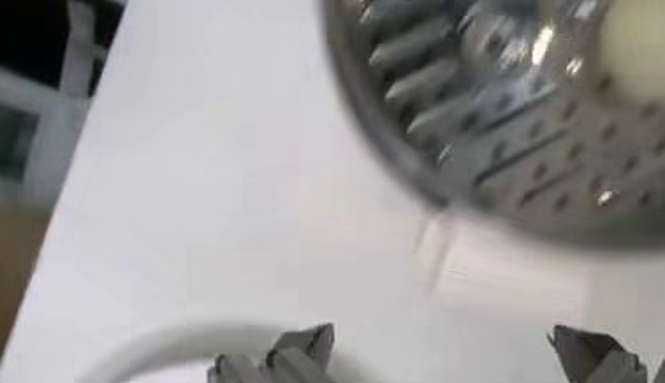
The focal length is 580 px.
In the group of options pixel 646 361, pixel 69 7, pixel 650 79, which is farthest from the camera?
pixel 69 7

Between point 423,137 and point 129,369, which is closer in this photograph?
point 423,137

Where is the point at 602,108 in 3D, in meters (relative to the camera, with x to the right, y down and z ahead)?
(0.164, -0.051, 0.331)

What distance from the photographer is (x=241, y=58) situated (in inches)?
19.43

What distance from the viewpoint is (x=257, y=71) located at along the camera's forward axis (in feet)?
1.614

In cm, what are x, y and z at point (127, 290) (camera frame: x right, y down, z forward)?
(-16.1, 8.0, 48.7)

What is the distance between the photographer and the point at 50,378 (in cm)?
48.6

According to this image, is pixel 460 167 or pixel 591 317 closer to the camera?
pixel 460 167

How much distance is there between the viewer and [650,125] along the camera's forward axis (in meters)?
0.326

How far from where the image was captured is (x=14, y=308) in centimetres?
127.4

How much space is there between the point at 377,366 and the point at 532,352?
0.130 metres

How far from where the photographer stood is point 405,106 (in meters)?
0.339

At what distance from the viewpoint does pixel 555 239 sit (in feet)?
0.871

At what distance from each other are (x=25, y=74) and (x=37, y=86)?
0.034m

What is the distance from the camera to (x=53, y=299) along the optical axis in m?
0.489

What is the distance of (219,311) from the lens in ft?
1.580

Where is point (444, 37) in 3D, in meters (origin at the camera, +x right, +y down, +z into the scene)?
(0.068, -0.092, 0.341)

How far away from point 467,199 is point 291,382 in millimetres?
146

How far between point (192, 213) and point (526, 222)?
0.299m

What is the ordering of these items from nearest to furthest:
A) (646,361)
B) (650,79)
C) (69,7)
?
(650,79)
(646,361)
(69,7)

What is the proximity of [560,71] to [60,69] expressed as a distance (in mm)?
863

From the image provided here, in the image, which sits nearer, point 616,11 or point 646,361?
point 616,11

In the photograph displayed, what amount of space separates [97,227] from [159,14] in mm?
180
